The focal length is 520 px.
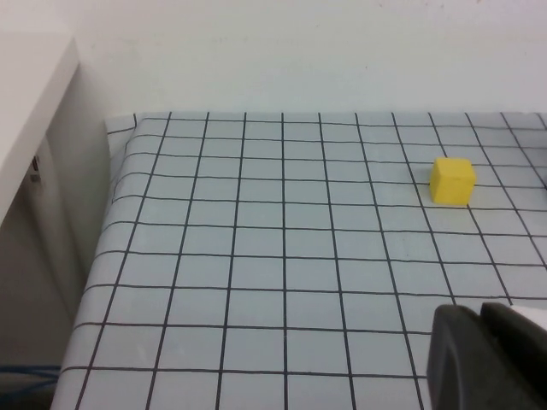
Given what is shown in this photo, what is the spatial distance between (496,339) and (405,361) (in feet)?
1.32

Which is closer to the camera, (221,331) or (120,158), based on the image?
(221,331)

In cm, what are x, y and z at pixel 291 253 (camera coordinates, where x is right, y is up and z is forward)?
(1.7, -4.8, 58.0)

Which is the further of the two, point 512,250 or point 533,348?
point 512,250

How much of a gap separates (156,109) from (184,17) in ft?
0.46

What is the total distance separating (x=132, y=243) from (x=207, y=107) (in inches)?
9.92

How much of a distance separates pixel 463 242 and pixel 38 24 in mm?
573

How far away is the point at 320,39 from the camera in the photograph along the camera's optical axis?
2.277ft

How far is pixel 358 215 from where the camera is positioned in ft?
2.09

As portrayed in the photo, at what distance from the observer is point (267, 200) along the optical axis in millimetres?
654

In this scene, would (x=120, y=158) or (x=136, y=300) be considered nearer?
(x=136, y=300)

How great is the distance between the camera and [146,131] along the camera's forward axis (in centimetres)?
76.6

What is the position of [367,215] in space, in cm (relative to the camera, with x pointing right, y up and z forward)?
(11.2, -0.6, 63.7)

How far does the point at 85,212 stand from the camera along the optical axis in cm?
84.1

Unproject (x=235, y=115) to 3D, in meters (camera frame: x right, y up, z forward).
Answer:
(-0.061, 0.143, 0.782)

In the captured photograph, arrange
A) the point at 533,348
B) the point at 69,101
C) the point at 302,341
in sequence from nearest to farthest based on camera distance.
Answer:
the point at 533,348, the point at 302,341, the point at 69,101

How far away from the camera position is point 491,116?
0.83 m

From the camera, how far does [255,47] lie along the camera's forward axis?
0.69 metres

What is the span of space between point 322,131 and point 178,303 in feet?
1.24

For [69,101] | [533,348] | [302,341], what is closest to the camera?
[533,348]

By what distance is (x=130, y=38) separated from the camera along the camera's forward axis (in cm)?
66.4

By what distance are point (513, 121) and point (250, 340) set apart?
57.9 centimetres

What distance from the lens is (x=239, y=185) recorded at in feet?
2.22
